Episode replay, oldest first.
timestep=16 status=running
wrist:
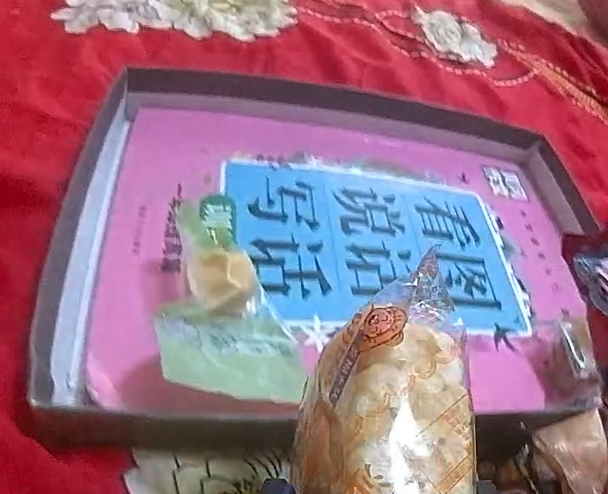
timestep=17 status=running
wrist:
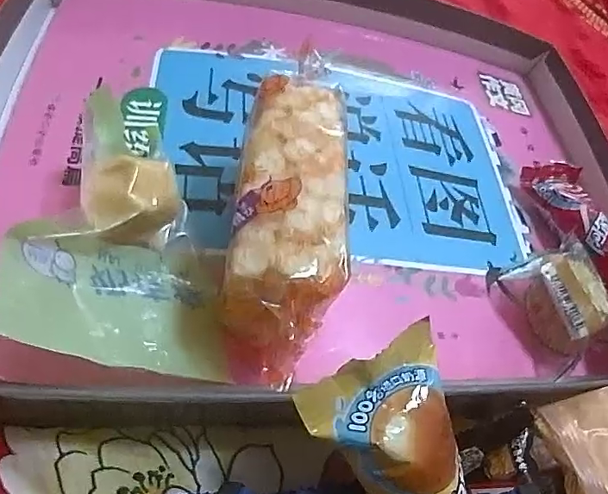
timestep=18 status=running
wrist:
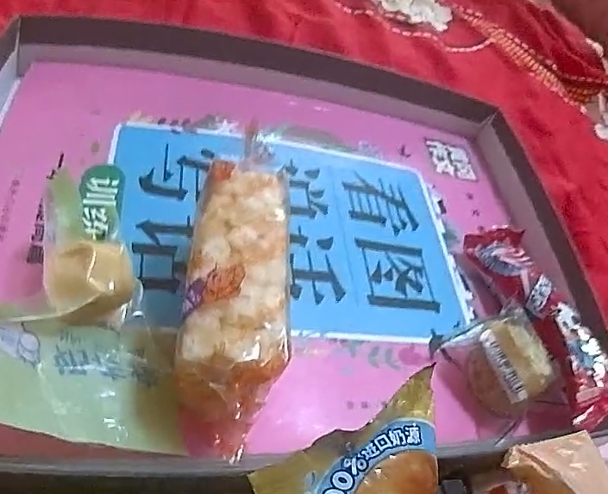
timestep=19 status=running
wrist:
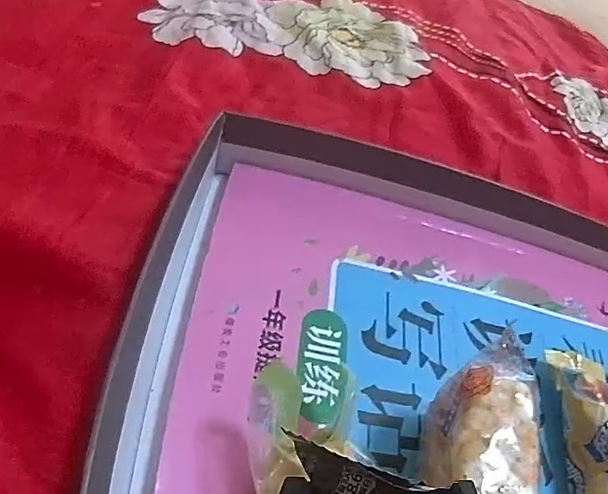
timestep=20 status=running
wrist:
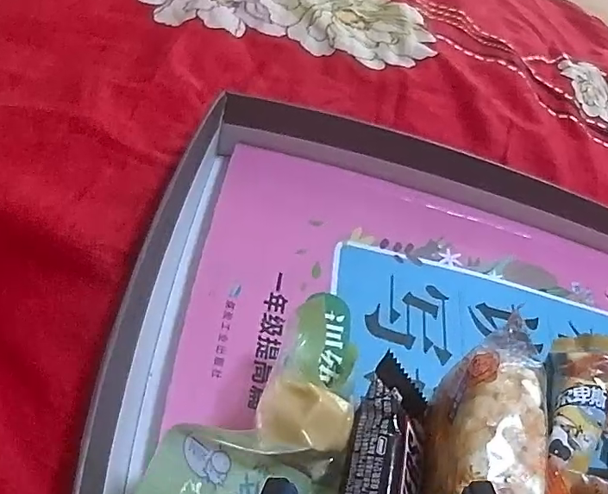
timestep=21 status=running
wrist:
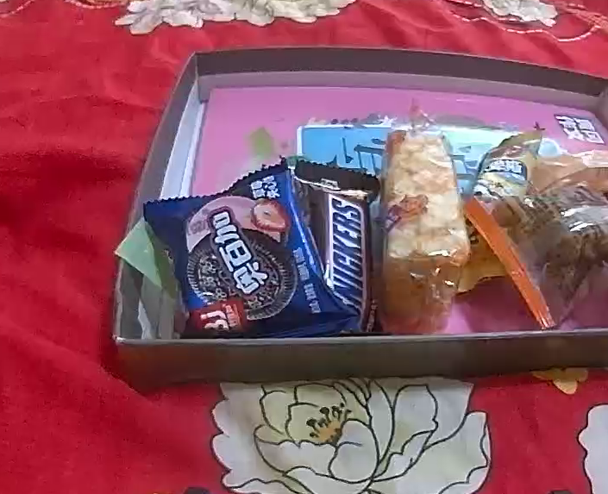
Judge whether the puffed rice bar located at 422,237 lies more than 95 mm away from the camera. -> yes
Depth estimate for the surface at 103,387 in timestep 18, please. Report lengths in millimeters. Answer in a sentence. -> The distance from the camera to the surface at 103,387 in timestep 18 is 149 mm.
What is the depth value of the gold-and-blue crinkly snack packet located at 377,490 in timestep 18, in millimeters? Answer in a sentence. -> From where the picture was taken, the gold-and-blue crinkly snack packet located at 377,490 in timestep 18 is about 87 mm away.
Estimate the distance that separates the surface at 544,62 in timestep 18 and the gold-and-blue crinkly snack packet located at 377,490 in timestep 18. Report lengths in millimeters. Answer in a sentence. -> The vector from the surface at 544,62 in timestep 18 to the gold-and-blue crinkly snack packet located at 377,490 in timestep 18 has a length of 509 mm.
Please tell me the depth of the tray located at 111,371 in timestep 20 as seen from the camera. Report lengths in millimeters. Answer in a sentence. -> From the lens, the tray located at 111,371 in timestep 20 is about 152 mm away.
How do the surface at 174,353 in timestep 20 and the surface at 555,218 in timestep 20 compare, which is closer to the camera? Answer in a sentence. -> Of the surface at 174,353 in timestep 20 and the surface at 555,218 in timestep 20, the lower depth value goes to the surface at 174,353 in timestep 20.
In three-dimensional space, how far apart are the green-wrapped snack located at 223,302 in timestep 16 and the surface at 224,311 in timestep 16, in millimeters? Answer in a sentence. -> The real-world distance between the green-wrapped snack located at 223,302 in timestep 16 and the surface at 224,311 in timestep 16 is approximately 6 mm.
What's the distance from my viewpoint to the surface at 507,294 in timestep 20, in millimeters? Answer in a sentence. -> The distance from the camera to the surface at 507,294 in timestep 20 comes out to 244 mm.
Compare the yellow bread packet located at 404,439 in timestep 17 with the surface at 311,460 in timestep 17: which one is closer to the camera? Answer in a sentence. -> For the yellow bread packet located at 404,439 in timestep 17 versus the surface at 311,460 in timestep 17, closer to the camera is the yellow bread packet located at 404,439 in timestep 17.
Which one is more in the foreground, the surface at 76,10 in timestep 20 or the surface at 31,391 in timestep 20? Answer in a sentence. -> Of the surface at 76,10 in timestep 20 and the surface at 31,391 in timestep 20, the lower depth value goes to the surface at 31,391 in timestep 20.
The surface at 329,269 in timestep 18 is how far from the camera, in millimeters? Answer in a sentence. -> By my estimate, the surface at 329,269 in timestep 18 is 230 mm from the camera.
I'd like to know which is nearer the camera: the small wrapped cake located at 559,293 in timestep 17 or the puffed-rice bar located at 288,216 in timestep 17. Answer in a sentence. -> Of the small wrapped cake located at 559,293 in timestep 17 and the puffed-rice bar located at 288,216 in timestep 17, the camera is closer to the puffed-rice bar.
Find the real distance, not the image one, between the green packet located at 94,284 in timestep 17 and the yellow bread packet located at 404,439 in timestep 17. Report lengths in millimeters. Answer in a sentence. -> The 3D distance between the green packet located at 94,284 in timestep 17 and the yellow bread packet located at 404,439 in timestep 17 comes to 92 mm.
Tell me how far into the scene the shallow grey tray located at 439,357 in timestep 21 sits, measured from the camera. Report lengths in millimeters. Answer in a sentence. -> By my estimate, the shallow grey tray located at 439,357 in timestep 21 is 191 mm from the camera.
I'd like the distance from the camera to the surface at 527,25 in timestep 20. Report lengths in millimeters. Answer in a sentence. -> The depth of the surface at 527,25 in timestep 20 is 440 mm.
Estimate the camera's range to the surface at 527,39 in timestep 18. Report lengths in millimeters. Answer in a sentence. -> The surface at 527,39 in timestep 18 appears at a camera distance of 480 mm.
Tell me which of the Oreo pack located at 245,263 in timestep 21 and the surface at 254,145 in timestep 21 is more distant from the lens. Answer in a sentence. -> Comparing the Oreo pack located at 245,263 in timestep 21 with the surface at 254,145 in timestep 21, the object at greater depth is the surface at 254,145 in timestep 21.
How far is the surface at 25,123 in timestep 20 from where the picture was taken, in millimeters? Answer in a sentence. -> The camera is separated from the surface at 25,123 in timestep 20 by 228 mm.
